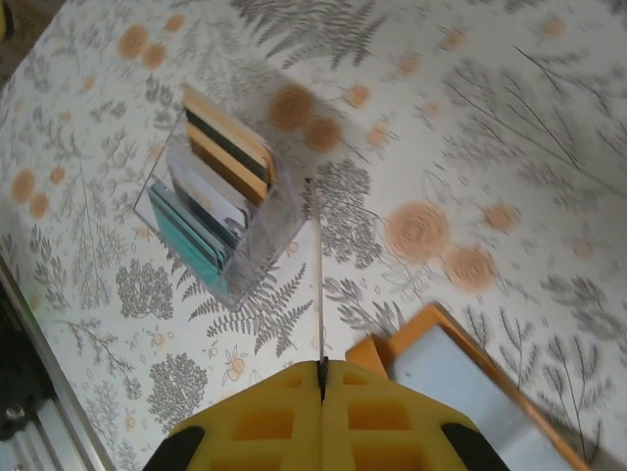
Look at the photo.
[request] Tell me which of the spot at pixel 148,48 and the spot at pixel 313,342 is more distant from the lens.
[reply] The spot at pixel 148,48.
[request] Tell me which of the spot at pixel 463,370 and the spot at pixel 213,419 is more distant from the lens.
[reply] The spot at pixel 463,370.
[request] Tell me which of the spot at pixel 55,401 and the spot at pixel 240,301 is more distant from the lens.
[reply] The spot at pixel 55,401.
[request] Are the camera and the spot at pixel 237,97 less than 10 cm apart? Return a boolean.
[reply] False
